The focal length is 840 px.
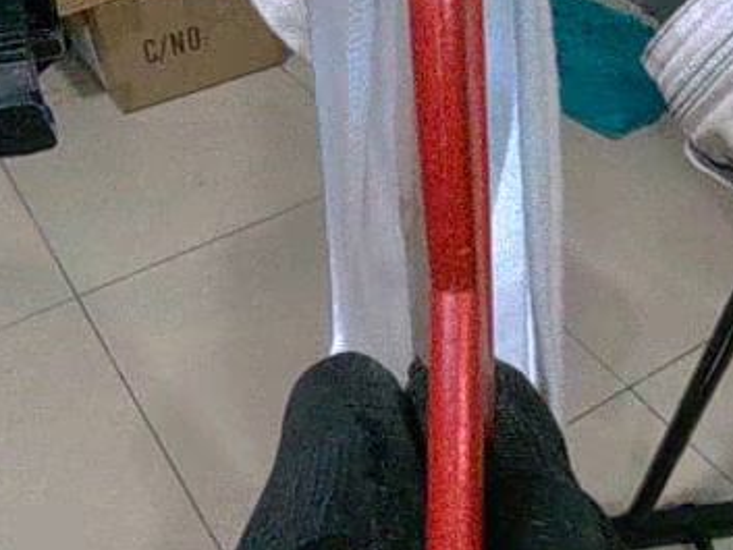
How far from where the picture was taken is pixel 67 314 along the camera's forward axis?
1.123 m

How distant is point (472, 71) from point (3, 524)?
0.991 m

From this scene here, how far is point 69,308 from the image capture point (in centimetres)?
112.9

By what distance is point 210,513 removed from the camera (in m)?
0.906

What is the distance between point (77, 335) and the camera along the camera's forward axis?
3.595ft

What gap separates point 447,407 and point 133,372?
3.399ft

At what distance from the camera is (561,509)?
0.218ft

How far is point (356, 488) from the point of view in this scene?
64 mm

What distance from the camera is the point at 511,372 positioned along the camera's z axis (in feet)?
0.279

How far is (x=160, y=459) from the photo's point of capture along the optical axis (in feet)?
3.139

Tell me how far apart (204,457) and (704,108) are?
0.714 metres

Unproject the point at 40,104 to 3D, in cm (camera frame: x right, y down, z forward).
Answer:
(-6.1, -3.1, 15.5)

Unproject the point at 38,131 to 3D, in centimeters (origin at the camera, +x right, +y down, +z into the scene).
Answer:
(-6.3, -2.7, 16.0)

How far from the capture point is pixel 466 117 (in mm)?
66

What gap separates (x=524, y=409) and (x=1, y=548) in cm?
96.5

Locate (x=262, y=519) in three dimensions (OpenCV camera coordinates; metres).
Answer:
(-0.008, 0.020, 0.065)
